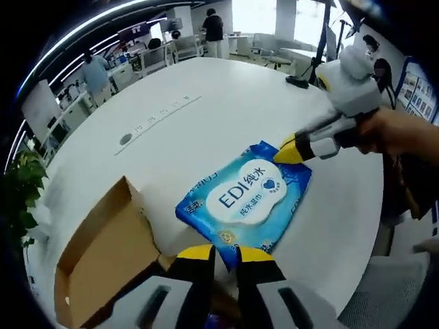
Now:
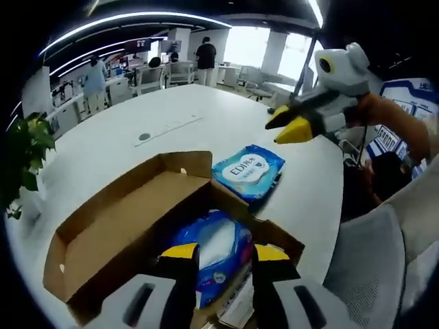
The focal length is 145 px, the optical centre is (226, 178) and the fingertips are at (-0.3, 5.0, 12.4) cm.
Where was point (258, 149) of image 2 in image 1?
[270, 150]
